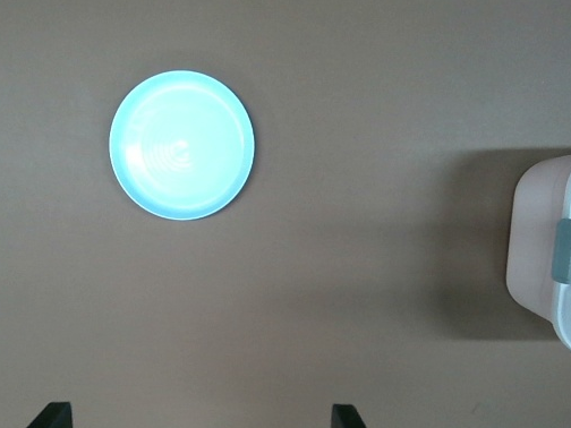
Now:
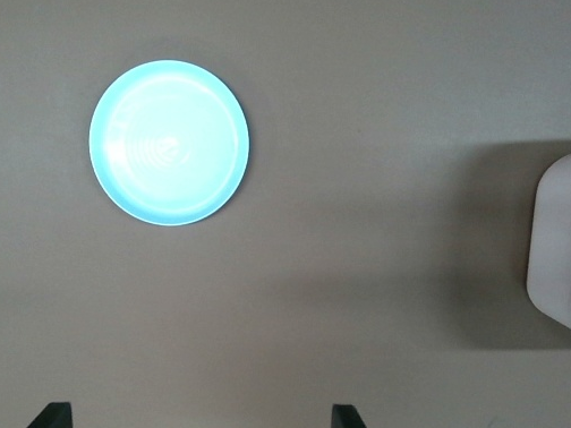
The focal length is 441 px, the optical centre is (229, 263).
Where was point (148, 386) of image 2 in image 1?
[157, 370]
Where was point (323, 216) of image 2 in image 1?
[320, 214]
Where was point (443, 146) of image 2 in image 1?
[430, 152]
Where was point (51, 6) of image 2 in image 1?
[78, 20]
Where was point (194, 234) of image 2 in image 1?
[202, 229]
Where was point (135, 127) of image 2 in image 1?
[151, 130]
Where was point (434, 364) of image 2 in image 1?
[422, 352]
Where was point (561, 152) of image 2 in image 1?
[535, 158]
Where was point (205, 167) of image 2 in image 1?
[214, 167]
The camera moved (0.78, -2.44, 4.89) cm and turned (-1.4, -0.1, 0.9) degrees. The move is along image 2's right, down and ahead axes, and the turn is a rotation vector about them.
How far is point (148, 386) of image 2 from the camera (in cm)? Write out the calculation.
Match in image 1: (157, 370)
Lens distortion: small
Without the rotation = (157, 370) rotated by (1.4, 0.1, -0.9) degrees = (160, 360)
Shift in y = 360 - 386 = -26 px
Pixels from centre = 360 - 263 = 97 px
Depth = (focal length * move down - pixels from centre * move ahead) / shift = (441 * (-2.44) - 97 * 4.89) / (-26) = (-1076.04 - 474.33) / (-26) = -1550.37 / (-26) = 59.6 cm
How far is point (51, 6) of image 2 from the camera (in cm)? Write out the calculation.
Match in image 1: (78, 20)
Lens distortion: small
Without the rotation = (78, 20) rotated by (1.4, 0.1, -0.9) degrees = (73, 8)
Shift in x = 73 - 51 = 22 px
Pixels from centre = 73 - 229 = -156 px
Depth = (focal length * move right - pixels from centre * move ahead) / shift = (441 * 0.78 - (-156) * 4.89) / 22 = (343.98 - (-762.84)) / 22 = 1106.82 / 22 = 50.3 cm
